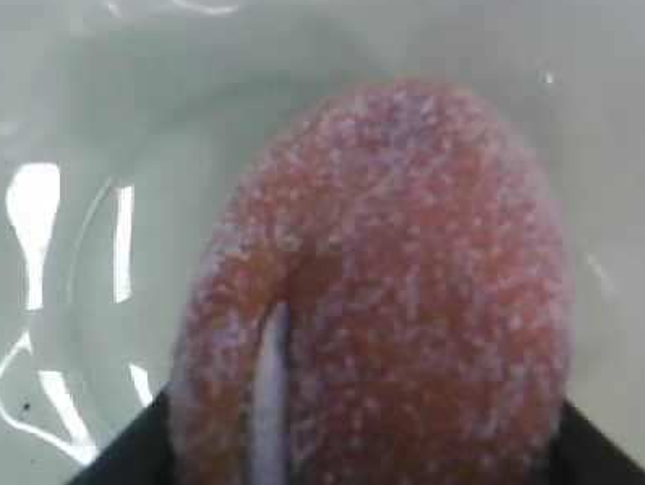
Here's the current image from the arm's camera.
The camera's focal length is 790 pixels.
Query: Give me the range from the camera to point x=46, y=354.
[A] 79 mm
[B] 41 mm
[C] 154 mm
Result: [C]
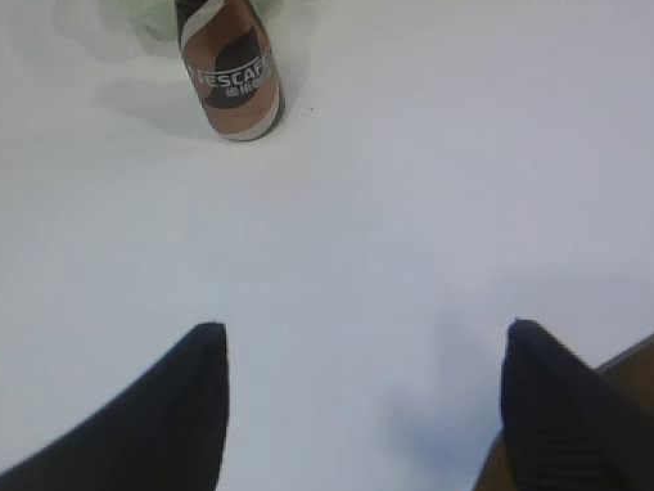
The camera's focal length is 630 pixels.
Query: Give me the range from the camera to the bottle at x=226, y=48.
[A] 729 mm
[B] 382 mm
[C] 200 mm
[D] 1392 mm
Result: [B]
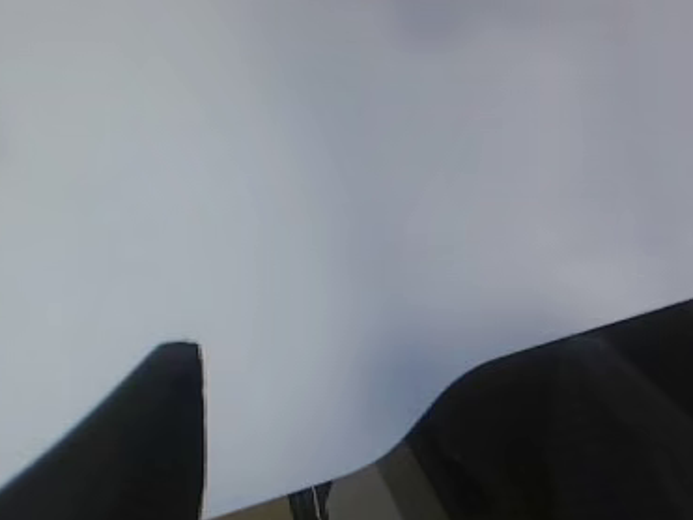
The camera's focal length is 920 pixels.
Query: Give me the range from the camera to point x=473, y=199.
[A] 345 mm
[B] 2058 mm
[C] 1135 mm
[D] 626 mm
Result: [A]
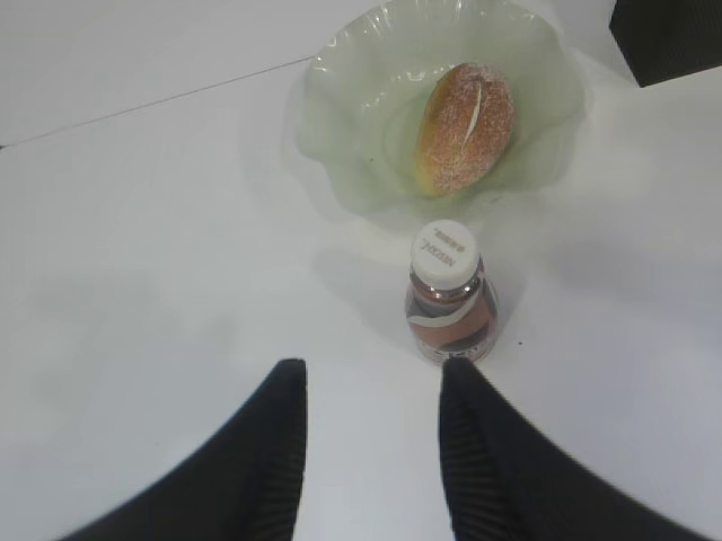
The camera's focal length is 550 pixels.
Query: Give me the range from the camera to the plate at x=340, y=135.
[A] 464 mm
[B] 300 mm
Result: [A]
